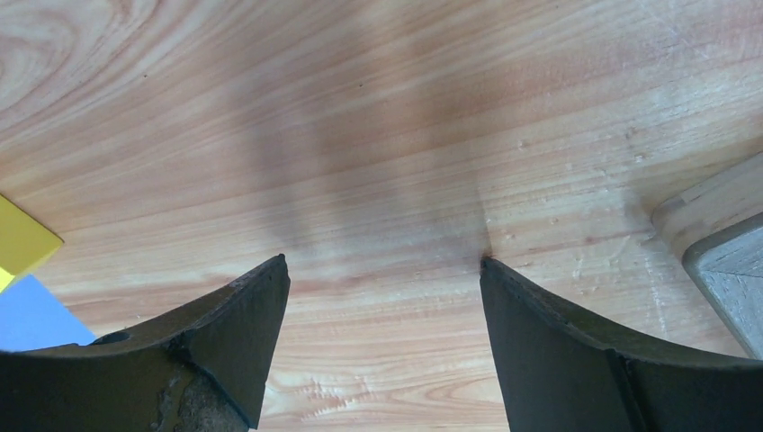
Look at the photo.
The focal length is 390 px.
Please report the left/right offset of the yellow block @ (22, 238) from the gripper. left 15.9 centimeters
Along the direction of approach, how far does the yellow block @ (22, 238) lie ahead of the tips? about 1.8 centimeters
